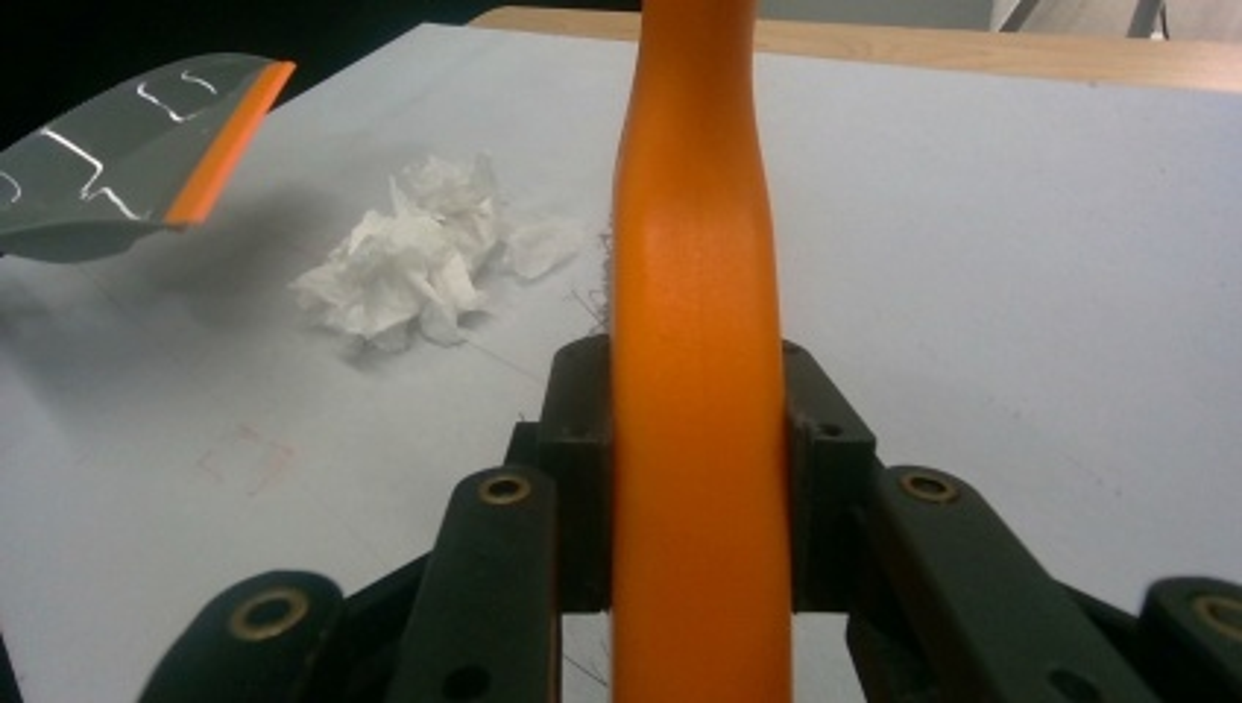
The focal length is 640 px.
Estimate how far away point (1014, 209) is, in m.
0.278
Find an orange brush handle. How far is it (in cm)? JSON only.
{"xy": [701, 549], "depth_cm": 7.7}
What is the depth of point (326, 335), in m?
0.324
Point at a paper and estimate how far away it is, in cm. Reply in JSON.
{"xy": [393, 279], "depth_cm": 29.1}
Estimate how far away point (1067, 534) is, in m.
0.181
